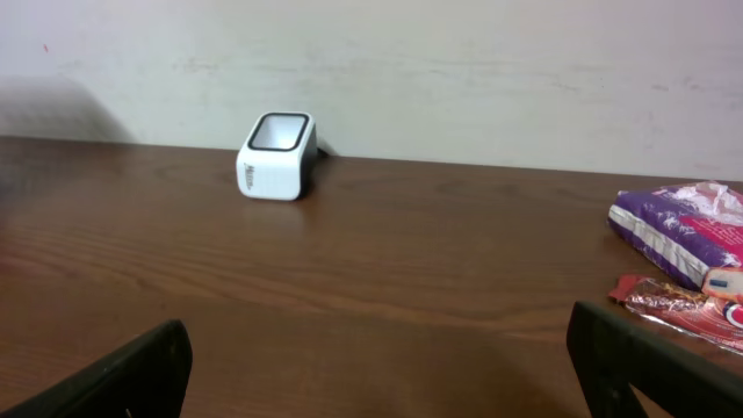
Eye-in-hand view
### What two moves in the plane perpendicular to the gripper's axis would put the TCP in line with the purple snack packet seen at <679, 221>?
Go 0.297m to the right and 0.089m down.

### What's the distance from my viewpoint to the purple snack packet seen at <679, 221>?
The depth is 0.358m.

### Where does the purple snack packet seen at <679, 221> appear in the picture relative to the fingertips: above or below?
In the picture, the purple snack packet seen at <679, 221> is above the fingertips.

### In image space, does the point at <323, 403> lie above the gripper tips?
No.

